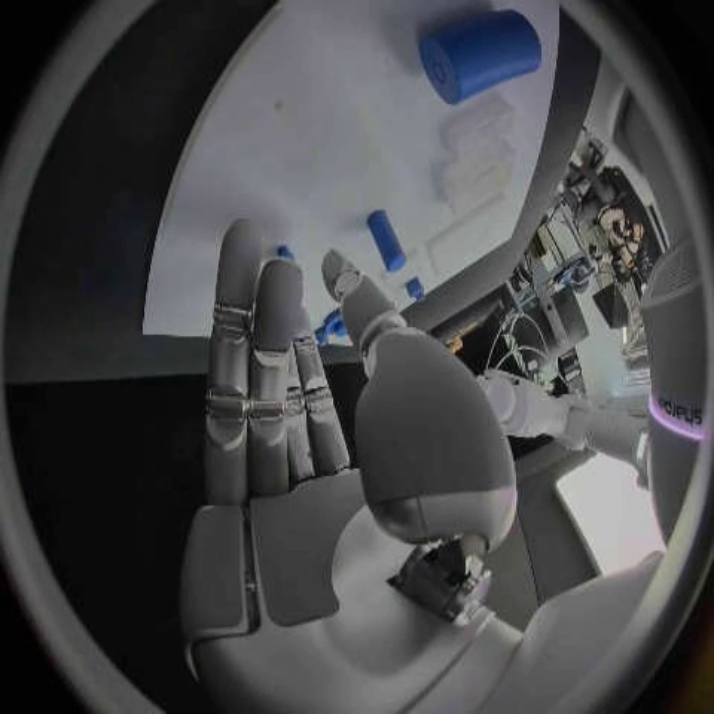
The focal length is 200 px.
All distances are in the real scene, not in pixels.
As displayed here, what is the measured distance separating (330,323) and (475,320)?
1552 millimetres

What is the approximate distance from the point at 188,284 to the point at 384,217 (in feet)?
0.53

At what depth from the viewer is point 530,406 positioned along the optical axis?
300 mm

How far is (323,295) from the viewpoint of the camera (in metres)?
0.23

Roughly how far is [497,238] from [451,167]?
8.59 inches

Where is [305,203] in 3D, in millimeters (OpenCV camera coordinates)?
(-32, -86, 122)

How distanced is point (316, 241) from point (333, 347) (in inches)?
11.45

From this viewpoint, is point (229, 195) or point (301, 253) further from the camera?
point (301, 253)

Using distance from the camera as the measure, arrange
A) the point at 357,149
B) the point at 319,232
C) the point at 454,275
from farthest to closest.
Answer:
the point at 454,275 > the point at 319,232 > the point at 357,149

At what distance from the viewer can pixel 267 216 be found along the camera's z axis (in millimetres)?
117

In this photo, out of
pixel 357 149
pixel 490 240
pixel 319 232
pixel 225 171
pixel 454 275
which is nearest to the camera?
pixel 225 171

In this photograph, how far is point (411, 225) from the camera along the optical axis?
18.4 centimetres

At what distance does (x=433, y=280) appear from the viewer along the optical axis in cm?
32.7

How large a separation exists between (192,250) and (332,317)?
195 mm

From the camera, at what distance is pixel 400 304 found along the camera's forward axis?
36.4 centimetres

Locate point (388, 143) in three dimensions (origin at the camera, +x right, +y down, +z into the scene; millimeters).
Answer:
(25, -113, 102)

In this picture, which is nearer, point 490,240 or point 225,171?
point 225,171

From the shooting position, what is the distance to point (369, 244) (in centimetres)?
18.8

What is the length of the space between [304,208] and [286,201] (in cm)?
1.5

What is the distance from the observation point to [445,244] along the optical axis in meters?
0.23

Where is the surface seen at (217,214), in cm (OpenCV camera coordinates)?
(-8.3, -7.1, 9.6)

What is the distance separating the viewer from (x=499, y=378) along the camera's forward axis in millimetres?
333

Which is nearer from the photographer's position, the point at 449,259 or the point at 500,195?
the point at 500,195
